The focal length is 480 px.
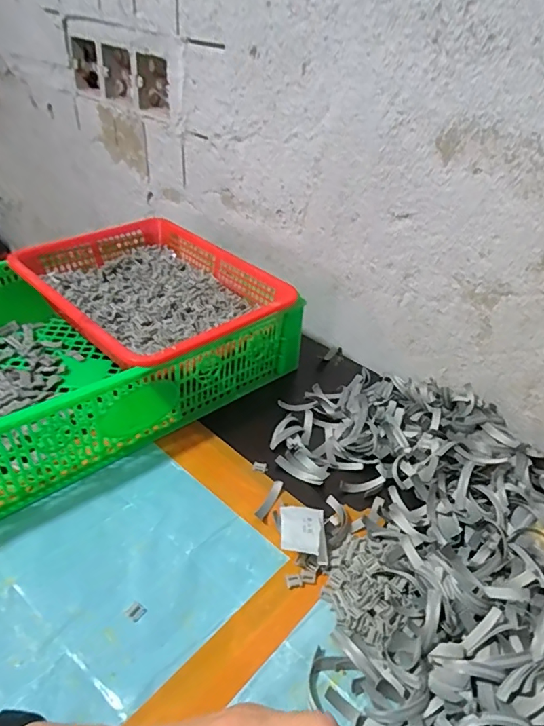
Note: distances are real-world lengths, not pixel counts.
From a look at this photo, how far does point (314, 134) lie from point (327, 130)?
0.02 meters

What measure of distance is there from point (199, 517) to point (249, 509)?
4.8cm

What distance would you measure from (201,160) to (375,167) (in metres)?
0.30

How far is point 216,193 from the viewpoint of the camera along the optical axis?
0.76m

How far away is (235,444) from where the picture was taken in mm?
517

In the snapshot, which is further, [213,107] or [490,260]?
[213,107]

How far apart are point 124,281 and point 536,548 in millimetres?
585

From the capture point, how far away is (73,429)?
1.460 feet

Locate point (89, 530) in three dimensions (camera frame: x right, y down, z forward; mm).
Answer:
(-160, 149, 415)

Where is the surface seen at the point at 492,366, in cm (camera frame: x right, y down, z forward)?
(25.6, 0.7, 55.1)

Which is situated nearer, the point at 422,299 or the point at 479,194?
the point at 479,194

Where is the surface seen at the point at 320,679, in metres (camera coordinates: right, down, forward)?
(0.035, 0.230, 0.321)

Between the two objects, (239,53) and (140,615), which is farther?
(239,53)

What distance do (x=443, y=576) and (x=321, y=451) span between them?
192mm

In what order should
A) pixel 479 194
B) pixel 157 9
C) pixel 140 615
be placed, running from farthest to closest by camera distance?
pixel 157 9 > pixel 479 194 > pixel 140 615

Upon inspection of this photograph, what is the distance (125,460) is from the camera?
0.49 metres

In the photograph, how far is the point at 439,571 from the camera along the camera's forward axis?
370mm

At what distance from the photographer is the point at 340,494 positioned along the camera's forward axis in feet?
1.55

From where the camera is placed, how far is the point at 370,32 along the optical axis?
528 millimetres

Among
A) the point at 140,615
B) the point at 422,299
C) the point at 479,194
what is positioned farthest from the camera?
the point at 422,299

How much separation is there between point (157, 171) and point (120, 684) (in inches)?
29.48

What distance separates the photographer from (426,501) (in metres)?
0.45

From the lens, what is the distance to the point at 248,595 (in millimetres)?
373
